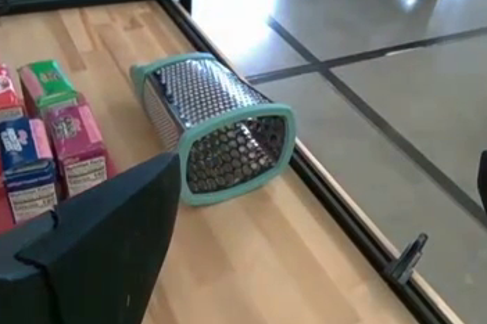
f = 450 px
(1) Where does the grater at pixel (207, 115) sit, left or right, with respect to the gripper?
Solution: left
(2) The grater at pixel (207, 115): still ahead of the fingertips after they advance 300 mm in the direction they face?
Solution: Yes.
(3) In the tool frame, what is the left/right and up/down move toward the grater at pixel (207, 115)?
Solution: Left: 112 mm, then down: 137 mm.
